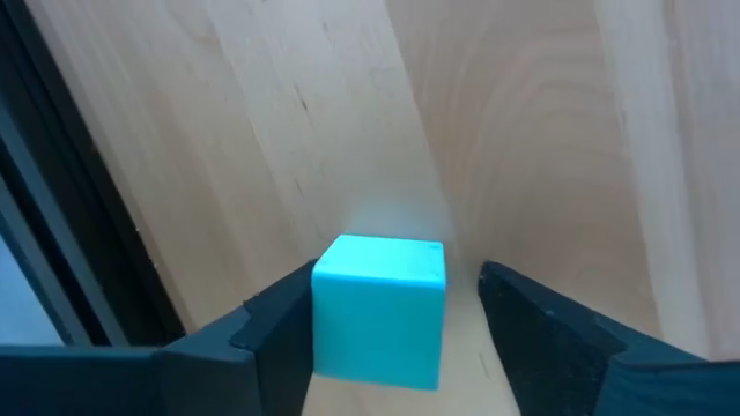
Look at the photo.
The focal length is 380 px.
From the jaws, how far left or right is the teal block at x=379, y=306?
Left by 0.3 inches
